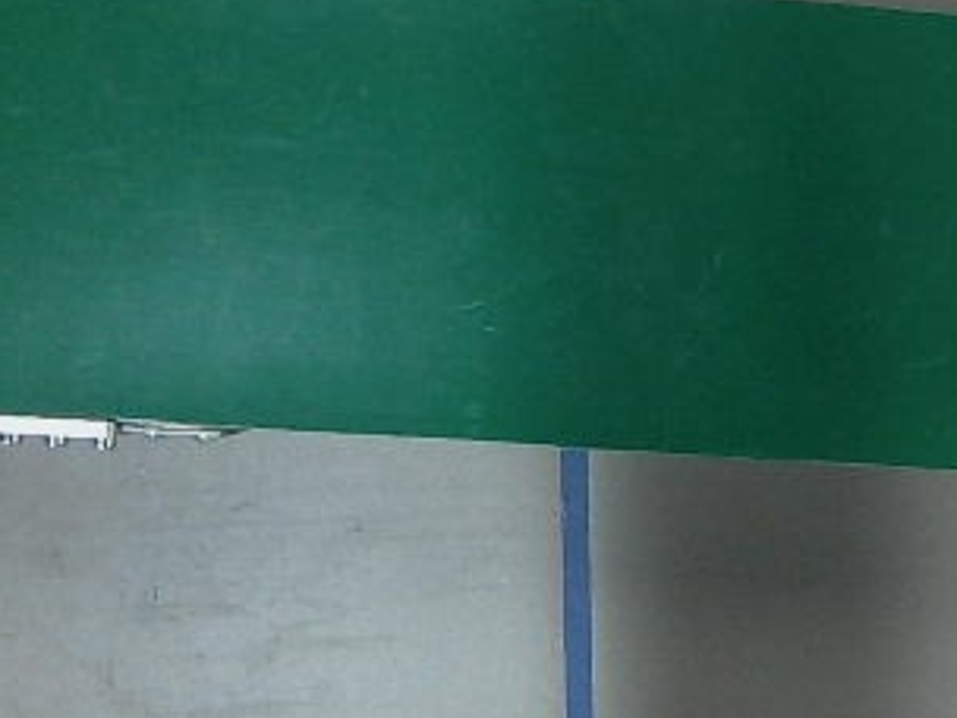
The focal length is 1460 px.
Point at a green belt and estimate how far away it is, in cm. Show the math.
Location: (209, 187)
Edge pixels: (772, 455), (794, 5)
Size in the image = sqrt((794 - 772)^2 + (455 - 5)^2) = 451 px
Actual size ≈ 14.6 cm
Distance = focal length * actual size / size in the image = 1460 * 14.6 / 451 = 47.3 cm
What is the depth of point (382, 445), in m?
0.534
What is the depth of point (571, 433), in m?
0.465
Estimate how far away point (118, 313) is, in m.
0.456
